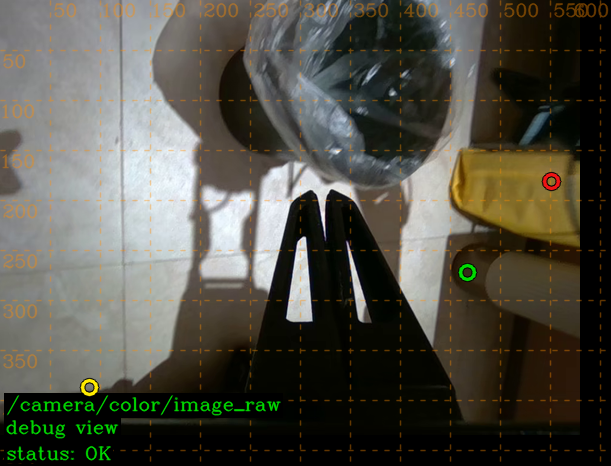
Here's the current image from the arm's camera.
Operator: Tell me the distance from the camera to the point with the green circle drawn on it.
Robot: The camera is separated from the point with the green circle drawn on it by 102.1 cm.
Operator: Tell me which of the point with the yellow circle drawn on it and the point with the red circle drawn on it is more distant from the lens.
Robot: Comparing the point with the yellow circle drawn on it with the point with the red circle drawn on it, the object at greater depth is the point with the red circle drawn on it.
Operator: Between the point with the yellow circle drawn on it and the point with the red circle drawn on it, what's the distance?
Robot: A string stretched from the point with the yellow circle drawn on it to the point with the red circle drawn on it would measure 95.3 cm.
